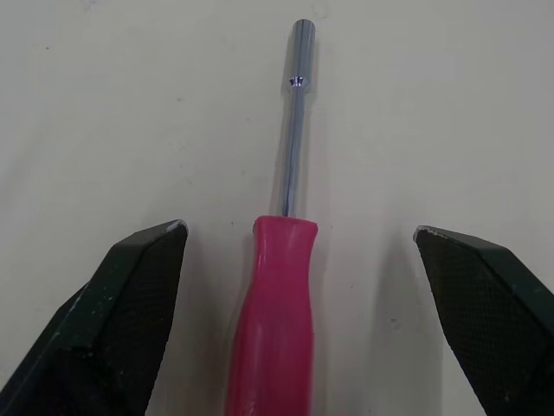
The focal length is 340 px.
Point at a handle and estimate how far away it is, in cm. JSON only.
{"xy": [270, 377], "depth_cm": 7.8}
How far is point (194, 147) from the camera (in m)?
0.12
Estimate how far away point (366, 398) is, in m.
0.09
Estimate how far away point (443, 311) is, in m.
0.09
